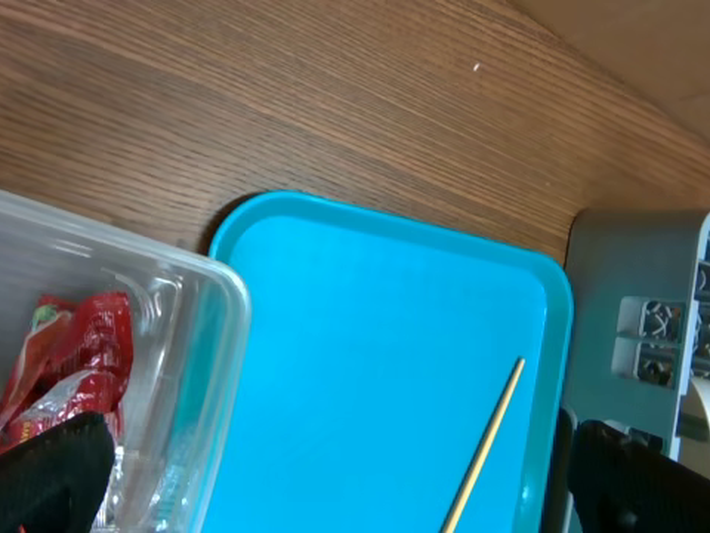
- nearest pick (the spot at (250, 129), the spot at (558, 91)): The spot at (250, 129).
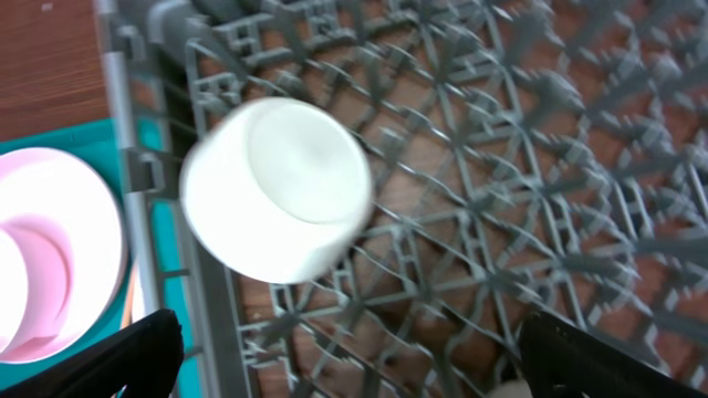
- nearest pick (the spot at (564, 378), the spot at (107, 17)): The spot at (564, 378).
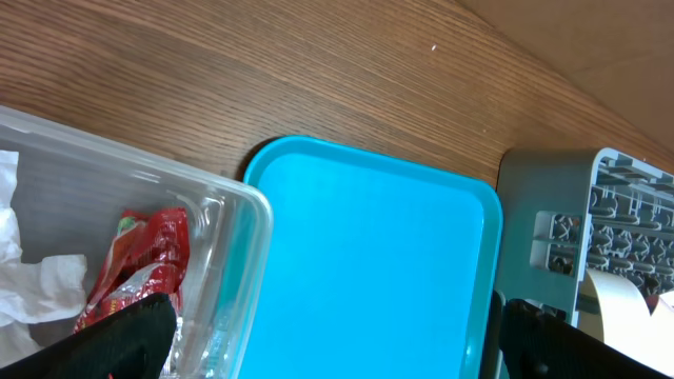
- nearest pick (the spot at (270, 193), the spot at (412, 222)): The spot at (270, 193).
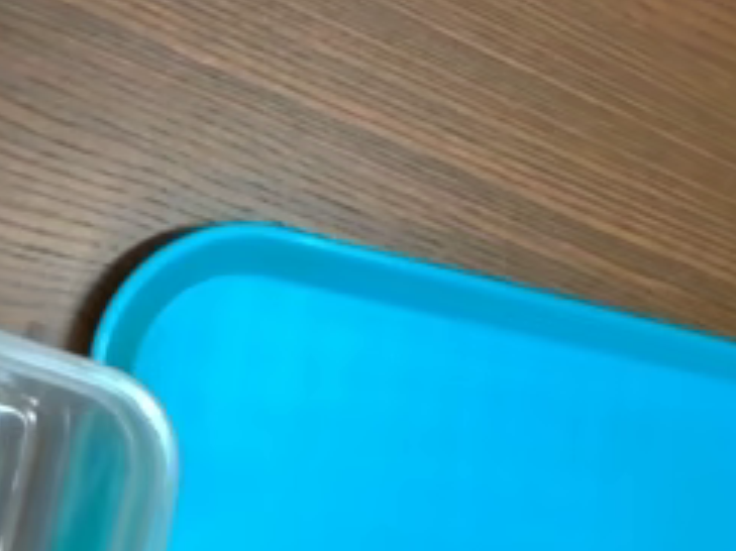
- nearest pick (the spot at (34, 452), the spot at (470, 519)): The spot at (34, 452).
